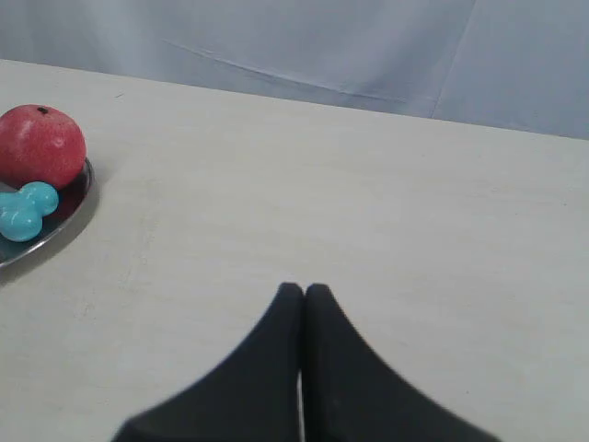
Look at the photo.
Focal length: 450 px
**What is the direct line distance between the bone at (x=23, y=215) and the plate at (x=54, y=230) (m)? Digits only.**
0.026

**farther from camera: the plate at (x=54, y=230) or pixel (x=581, y=366)?**
plate at (x=54, y=230)

**what is distance of the bone at (x=23, y=215) to the camera
Answer in m. Digits only.**
0.358

**More than 0.2 meters between the camera and pixel (x=306, y=301)? (yes/no)**
No.

**Which one is closer up, pixel (x=215, y=161) or pixel (x=186, y=346)?**
pixel (x=186, y=346)

